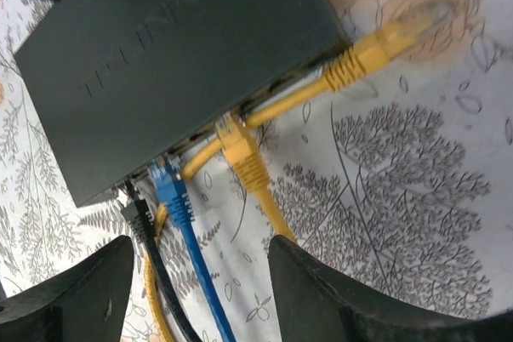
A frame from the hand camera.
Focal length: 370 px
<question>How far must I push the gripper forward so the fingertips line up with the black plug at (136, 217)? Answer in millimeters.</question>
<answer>36 mm</answer>
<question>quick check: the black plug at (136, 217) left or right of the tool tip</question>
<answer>Left</answer>
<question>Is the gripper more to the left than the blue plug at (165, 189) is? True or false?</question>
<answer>False</answer>
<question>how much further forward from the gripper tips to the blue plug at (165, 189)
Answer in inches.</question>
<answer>1.5 in</answer>
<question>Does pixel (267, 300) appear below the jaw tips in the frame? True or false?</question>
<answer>True</answer>
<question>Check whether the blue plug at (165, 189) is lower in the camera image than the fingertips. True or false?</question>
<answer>False</answer>
